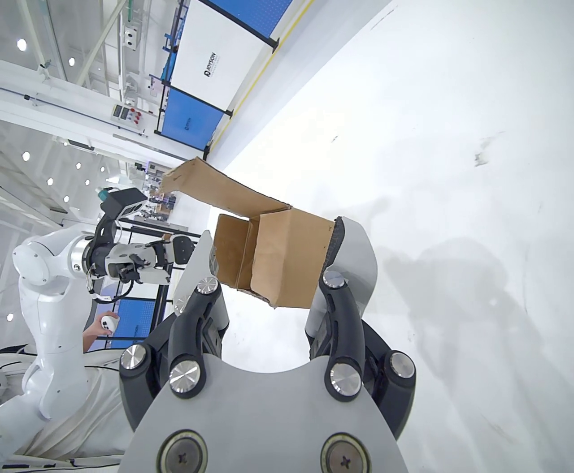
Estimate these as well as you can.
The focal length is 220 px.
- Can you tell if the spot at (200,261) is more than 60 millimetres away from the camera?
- yes
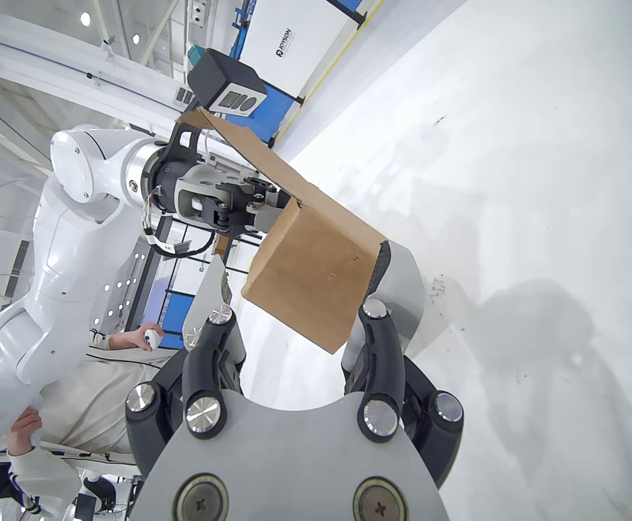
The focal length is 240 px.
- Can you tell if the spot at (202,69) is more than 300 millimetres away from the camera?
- no
